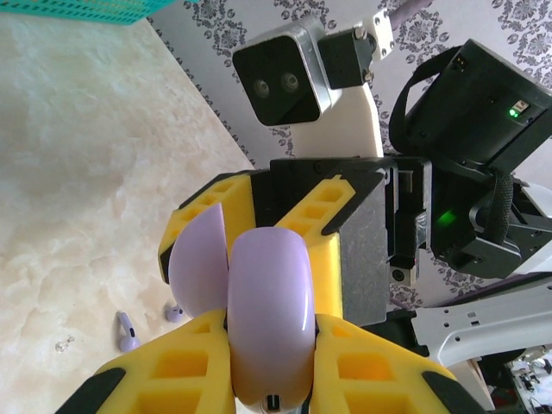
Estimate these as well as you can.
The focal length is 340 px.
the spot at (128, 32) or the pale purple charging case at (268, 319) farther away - The spot at (128, 32)
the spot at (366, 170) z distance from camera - 14 cm
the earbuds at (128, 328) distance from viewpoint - 26 cm
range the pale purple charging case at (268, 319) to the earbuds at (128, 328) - 24 cm
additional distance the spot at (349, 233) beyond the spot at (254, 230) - 3 cm
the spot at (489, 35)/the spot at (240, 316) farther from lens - The spot at (489, 35)
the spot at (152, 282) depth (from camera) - 32 cm
